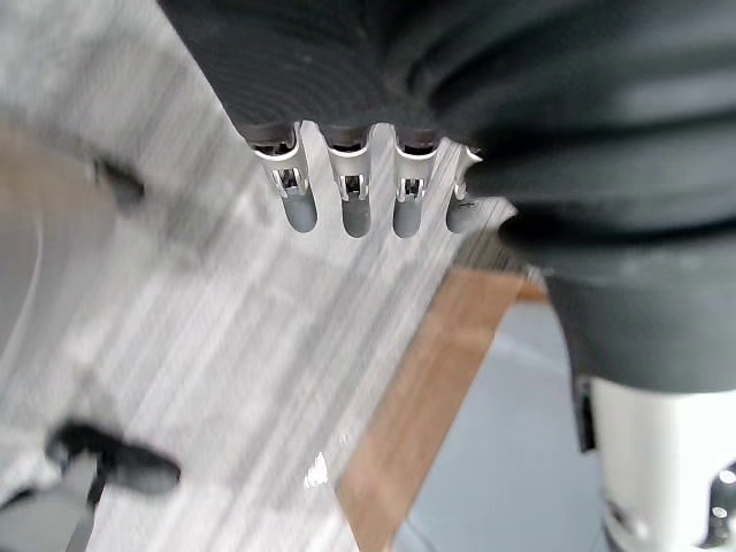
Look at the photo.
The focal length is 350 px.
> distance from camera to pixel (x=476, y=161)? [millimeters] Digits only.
63
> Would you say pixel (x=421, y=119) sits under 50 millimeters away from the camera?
No.
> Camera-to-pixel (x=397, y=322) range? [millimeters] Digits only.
695
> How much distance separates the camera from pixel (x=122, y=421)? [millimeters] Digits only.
535
